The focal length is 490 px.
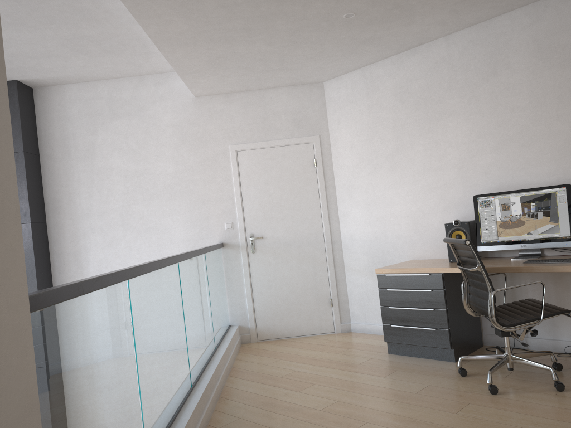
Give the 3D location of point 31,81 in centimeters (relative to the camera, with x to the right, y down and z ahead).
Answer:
(-265, -139, 515)

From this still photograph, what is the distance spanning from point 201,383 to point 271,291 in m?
1.99

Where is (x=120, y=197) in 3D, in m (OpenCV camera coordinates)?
(-1.79, -0.18, 5.35)

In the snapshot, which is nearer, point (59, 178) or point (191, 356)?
point (191, 356)

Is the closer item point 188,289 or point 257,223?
point 188,289

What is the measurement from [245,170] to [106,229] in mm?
1636

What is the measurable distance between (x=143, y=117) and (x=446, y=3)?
3265 millimetres

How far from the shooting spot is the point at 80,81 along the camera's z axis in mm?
5324

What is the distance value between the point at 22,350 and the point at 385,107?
13.7 feet

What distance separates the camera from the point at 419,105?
179 inches

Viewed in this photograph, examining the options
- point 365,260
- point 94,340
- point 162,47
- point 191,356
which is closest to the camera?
point 94,340

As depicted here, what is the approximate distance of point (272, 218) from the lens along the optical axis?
5318mm

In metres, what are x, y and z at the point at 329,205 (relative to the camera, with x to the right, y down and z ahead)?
(0.47, -0.09, 5.31)

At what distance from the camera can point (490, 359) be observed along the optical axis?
3.43 m

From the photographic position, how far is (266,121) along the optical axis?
5.34 metres

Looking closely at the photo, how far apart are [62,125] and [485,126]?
4286 millimetres

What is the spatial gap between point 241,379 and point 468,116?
2.91m

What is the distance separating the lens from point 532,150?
12.7 feet

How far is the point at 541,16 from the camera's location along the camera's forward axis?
3762 mm

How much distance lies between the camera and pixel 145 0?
308cm

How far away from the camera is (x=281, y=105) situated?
210 inches

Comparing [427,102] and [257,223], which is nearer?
[427,102]

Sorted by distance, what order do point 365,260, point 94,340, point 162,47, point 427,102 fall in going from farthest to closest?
point 365,260 > point 427,102 > point 162,47 > point 94,340
